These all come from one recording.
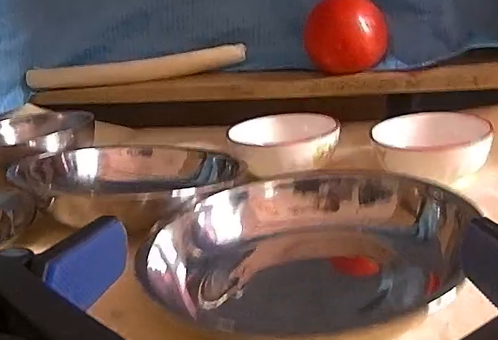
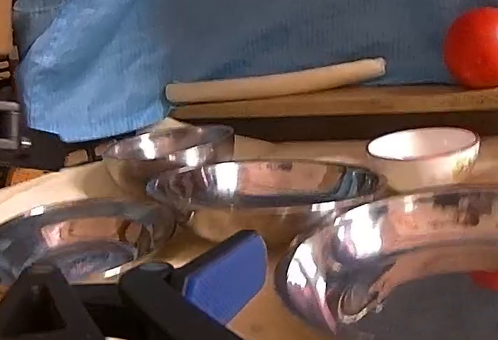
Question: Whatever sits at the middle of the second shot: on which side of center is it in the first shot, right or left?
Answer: left

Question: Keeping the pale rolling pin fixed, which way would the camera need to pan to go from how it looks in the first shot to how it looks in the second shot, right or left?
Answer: left

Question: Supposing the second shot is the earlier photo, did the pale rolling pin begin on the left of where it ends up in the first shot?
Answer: no

